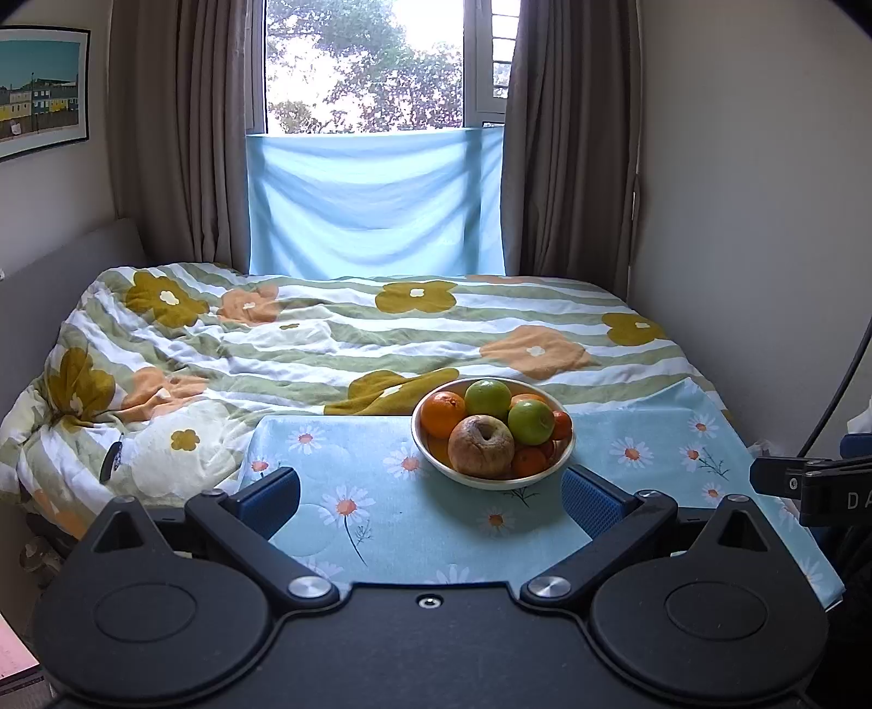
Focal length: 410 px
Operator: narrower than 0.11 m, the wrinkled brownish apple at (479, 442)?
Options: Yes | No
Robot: Yes
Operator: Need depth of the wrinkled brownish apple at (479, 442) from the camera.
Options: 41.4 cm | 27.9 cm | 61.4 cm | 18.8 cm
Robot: 41.4 cm
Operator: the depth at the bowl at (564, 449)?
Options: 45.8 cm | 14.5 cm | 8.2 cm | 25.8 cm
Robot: 45.8 cm
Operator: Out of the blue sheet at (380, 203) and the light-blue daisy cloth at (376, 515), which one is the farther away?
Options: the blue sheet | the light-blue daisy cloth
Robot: the blue sheet
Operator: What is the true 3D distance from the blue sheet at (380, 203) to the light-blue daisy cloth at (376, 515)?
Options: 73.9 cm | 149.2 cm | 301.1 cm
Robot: 149.2 cm
